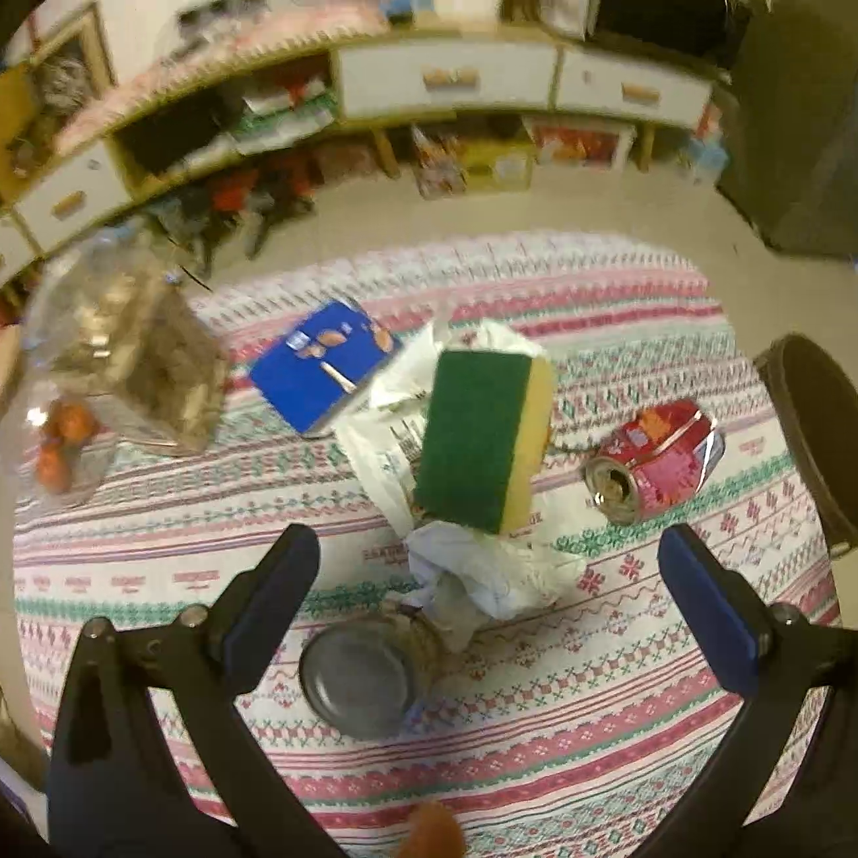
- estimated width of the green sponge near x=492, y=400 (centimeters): 6.0
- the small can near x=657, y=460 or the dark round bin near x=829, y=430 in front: small can
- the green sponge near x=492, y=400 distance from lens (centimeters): 19.0
